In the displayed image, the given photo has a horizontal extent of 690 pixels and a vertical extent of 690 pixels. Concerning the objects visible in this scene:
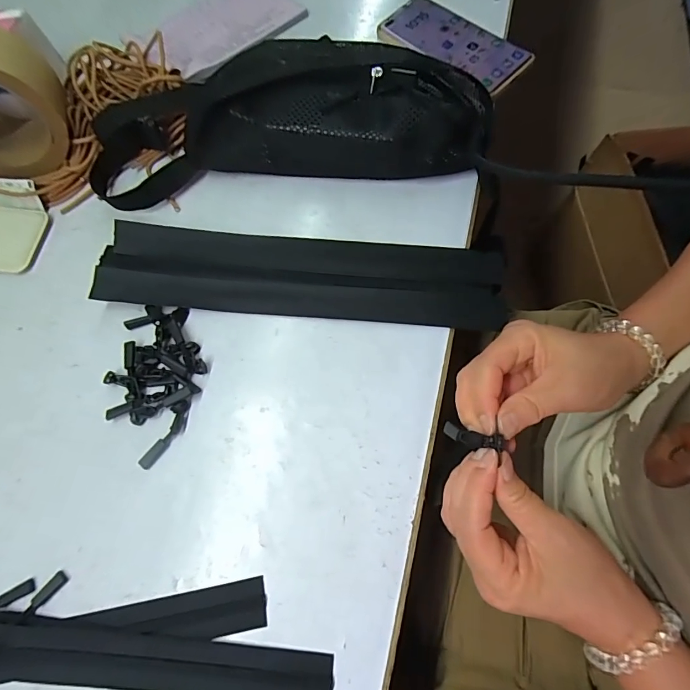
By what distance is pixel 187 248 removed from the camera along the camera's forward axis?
366mm

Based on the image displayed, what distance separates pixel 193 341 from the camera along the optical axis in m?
0.342

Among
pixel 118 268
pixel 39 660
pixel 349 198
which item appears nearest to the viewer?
pixel 39 660

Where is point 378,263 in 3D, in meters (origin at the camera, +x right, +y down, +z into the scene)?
(0.030, -0.073, 0.357)

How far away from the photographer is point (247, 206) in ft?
1.275

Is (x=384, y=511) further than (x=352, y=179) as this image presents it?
No

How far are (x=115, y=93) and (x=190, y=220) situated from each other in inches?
6.70

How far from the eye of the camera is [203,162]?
0.385m

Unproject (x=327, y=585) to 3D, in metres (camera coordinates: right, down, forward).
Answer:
(-0.012, 0.167, 0.280)

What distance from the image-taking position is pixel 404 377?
0.329 metres

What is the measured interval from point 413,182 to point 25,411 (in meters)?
0.395

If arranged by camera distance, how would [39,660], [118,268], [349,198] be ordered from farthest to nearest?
[349,198] > [118,268] > [39,660]

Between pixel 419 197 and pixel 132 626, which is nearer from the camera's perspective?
pixel 132 626

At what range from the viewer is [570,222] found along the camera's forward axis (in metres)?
1.034

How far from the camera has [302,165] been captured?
1.259 feet

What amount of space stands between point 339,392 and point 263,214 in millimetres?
189

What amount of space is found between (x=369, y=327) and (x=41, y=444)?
0.277 m

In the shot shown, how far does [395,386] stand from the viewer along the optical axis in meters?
0.326

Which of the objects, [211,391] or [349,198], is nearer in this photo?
[211,391]

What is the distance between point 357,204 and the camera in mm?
384

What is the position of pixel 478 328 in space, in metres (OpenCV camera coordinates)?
(0.113, -0.014, 0.337)

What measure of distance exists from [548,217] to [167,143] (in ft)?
3.167

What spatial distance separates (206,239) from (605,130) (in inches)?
81.66
